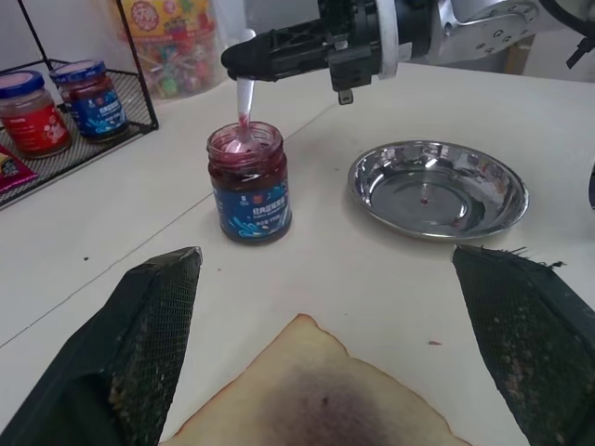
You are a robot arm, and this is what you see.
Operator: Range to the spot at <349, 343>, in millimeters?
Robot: The spot at <349, 343> sits about 215mm away.
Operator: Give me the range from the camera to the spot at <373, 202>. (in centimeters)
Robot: Approximately 31.4cm.
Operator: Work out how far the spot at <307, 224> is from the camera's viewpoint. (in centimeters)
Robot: 30.2cm.
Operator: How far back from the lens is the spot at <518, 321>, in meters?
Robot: Somewhere near 0.072m.
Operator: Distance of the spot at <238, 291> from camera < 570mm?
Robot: yes
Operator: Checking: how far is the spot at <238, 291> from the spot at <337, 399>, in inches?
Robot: Roughly 4.0in in a straight line.
